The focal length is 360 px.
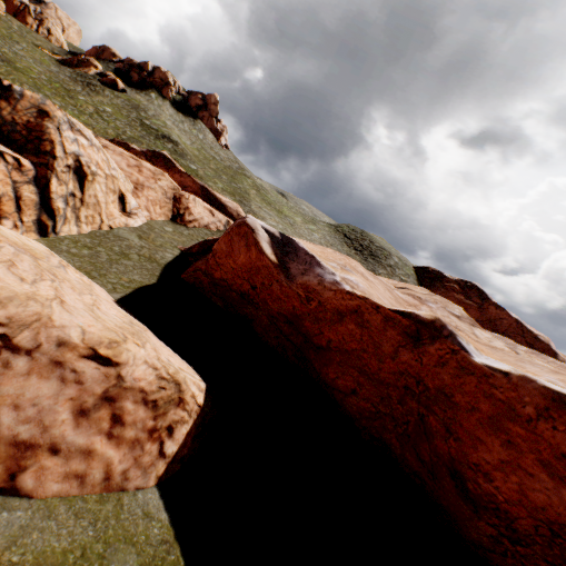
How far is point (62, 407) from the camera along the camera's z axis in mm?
9406

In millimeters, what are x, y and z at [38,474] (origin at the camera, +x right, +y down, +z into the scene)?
(-5924, 4582, 8709)

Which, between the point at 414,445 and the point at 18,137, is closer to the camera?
the point at 414,445

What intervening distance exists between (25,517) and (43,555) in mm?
947

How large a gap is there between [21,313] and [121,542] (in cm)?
631

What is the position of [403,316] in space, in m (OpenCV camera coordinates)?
(4.65, 1.23, 14.14)

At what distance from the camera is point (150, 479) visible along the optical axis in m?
10.2

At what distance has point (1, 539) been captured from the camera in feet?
25.1

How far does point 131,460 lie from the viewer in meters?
10.1

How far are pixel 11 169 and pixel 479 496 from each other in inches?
940

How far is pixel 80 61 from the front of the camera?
2167 inches

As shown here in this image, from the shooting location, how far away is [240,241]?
18663mm

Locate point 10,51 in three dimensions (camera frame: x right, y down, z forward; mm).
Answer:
(-35708, -30377, 43357)

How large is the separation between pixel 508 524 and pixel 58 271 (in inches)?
706

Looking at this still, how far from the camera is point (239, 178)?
191 ft

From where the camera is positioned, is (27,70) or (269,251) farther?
(27,70)

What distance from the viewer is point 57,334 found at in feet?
32.5

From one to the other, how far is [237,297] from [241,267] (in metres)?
1.95

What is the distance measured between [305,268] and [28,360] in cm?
1161

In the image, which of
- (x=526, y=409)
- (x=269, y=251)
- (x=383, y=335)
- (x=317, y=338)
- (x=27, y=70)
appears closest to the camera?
(x=526, y=409)

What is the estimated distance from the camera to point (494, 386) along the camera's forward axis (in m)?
12.1

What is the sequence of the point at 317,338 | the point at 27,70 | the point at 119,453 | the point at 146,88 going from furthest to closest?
the point at 146,88, the point at 27,70, the point at 317,338, the point at 119,453

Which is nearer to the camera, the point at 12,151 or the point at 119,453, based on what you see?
the point at 119,453
